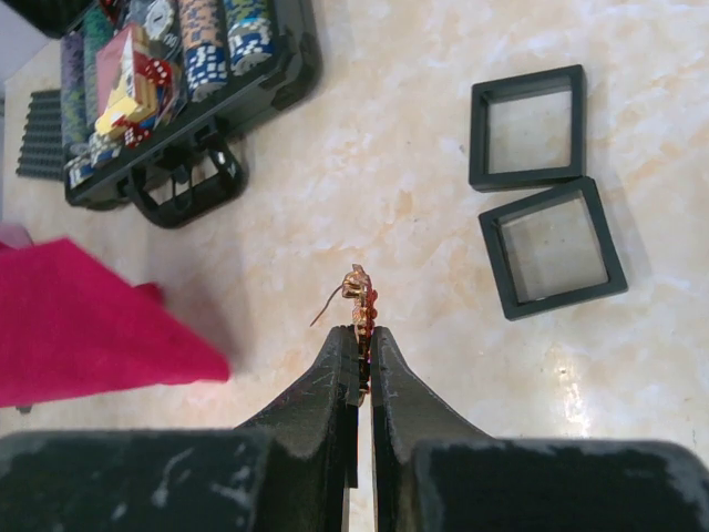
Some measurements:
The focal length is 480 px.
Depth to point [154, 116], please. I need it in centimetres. ~45.9 centimetres.
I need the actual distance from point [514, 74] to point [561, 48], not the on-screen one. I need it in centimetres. ~3.2 centimetres.
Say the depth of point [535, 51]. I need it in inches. ~12.4 inches.
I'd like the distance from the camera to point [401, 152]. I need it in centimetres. ~36.4 centimetres.
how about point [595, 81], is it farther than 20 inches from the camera No.
